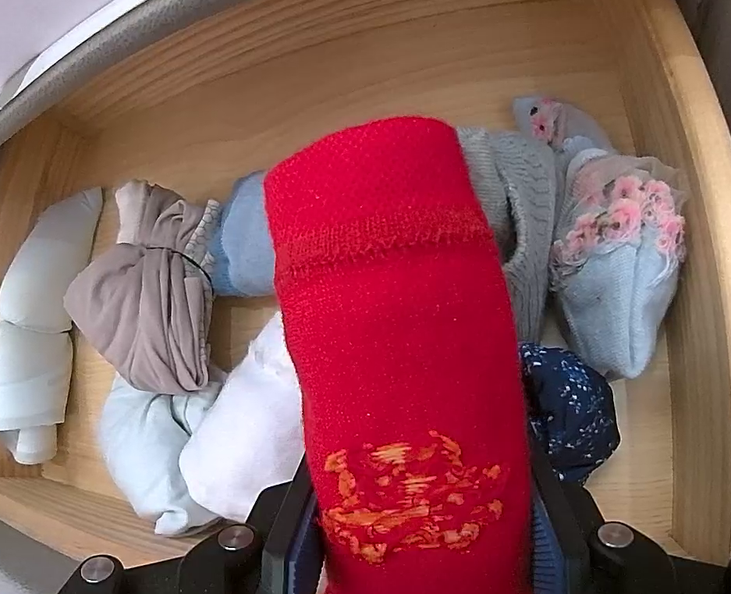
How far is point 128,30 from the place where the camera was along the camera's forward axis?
0.370 ft

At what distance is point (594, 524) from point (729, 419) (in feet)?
0.202

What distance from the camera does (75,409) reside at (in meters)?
0.280

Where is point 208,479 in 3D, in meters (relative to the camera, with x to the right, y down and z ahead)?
(-0.065, 0.073, 0.179)

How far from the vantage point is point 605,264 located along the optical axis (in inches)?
5.19

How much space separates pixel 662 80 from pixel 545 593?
0.502 ft

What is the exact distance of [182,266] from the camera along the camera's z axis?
0.697 feet

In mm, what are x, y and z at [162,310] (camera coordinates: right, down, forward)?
(-89, 5, 198)

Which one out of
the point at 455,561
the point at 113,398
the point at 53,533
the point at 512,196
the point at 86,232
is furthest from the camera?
the point at 86,232

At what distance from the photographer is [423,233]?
85 millimetres

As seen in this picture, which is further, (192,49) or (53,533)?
(192,49)

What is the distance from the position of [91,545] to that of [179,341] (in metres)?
0.104

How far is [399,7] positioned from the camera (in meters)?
0.237

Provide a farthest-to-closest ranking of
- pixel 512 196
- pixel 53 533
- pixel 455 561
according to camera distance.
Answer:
pixel 53 533
pixel 512 196
pixel 455 561

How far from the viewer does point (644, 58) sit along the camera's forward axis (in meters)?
0.140

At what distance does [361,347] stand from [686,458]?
0.440 ft

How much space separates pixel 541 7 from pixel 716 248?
19.0 cm

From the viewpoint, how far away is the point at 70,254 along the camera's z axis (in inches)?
11.27

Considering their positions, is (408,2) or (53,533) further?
(408,2)

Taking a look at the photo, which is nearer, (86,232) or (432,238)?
(432,238)

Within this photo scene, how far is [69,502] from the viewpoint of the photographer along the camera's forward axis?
0.773 ft

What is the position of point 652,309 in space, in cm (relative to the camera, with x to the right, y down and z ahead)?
(8.4, 0.3, 12.4)

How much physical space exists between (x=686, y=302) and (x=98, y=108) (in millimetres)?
394
